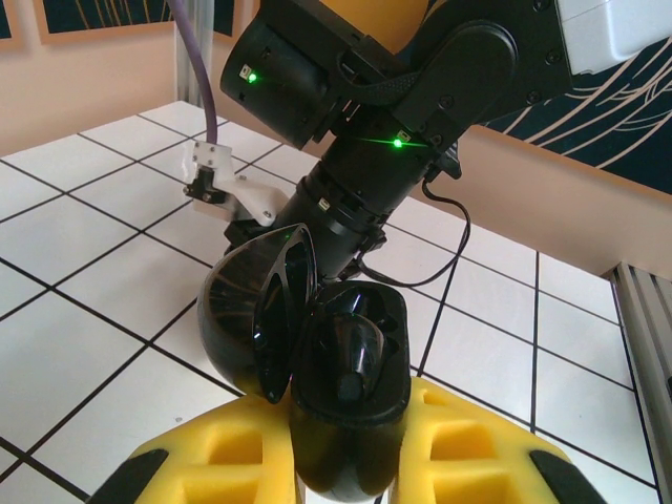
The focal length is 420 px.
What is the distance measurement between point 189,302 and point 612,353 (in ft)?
1.415

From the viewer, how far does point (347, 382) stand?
0.063 meters

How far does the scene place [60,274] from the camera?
35.0cm

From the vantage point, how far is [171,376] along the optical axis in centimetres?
30.3

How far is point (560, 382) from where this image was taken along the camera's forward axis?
0.385 meters

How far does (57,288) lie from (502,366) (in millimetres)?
395

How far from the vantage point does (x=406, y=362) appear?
0.075 meters

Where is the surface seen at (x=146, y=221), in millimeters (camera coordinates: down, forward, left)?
(-35, 429, 194)

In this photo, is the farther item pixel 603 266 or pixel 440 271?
pixel 603 266

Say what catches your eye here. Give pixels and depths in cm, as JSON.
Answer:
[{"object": "charging case", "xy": [353, 368], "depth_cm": 6.4}]

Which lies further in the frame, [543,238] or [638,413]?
[543,238]

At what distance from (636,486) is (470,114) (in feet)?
1.064

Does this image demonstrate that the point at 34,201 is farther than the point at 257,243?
Yes

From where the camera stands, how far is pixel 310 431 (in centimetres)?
6.5

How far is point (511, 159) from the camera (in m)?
0.585

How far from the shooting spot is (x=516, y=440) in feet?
0.211

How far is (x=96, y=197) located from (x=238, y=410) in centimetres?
44.4

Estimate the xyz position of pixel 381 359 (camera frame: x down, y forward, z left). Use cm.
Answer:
(1.8, 7.2, -0.8)
